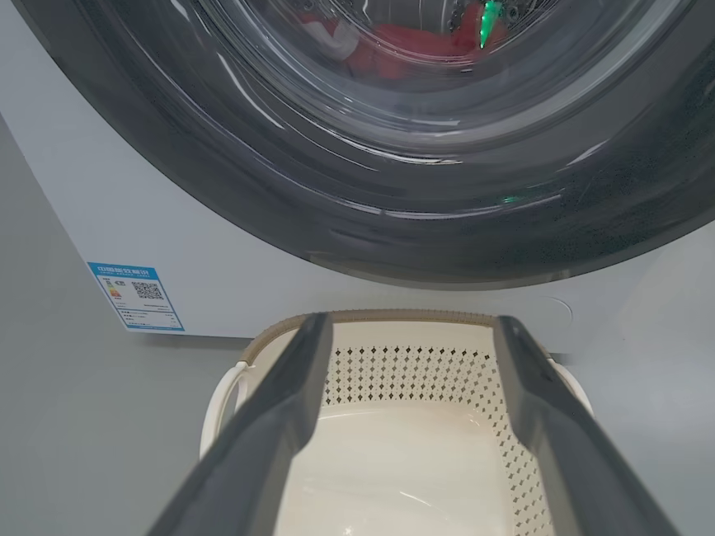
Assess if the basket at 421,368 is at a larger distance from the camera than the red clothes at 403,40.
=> Yep.
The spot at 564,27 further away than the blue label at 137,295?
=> Nope.
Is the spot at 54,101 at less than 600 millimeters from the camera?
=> Yep.
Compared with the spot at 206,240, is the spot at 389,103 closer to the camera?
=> Yep.
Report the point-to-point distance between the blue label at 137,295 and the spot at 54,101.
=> Close to 208 millimeters.
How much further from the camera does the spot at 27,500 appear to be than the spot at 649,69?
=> I'd say 167 millimeters.
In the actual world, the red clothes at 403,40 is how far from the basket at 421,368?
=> Best guess: 307 millimeters.
